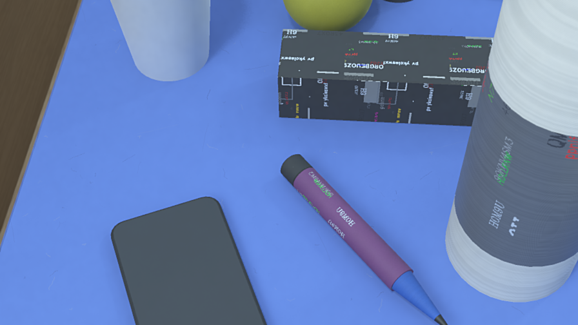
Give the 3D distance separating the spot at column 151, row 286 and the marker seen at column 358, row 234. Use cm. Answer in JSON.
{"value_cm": 12.2}
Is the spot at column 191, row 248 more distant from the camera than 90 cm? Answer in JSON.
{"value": false}
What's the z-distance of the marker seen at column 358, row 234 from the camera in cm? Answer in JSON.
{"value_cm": 49.4}
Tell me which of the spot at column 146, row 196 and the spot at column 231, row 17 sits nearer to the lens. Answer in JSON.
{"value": "spot at column 146, row 196"}
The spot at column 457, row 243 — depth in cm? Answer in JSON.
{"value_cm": 48.2}
